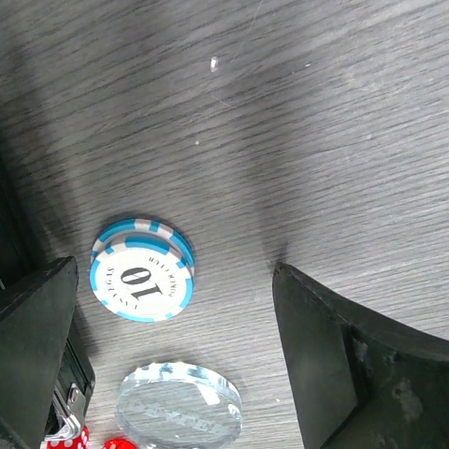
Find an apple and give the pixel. Apple not visible
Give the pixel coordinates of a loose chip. (141, 282)
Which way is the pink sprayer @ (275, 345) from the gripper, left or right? Not in this picture
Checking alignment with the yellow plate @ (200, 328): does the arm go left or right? Not found
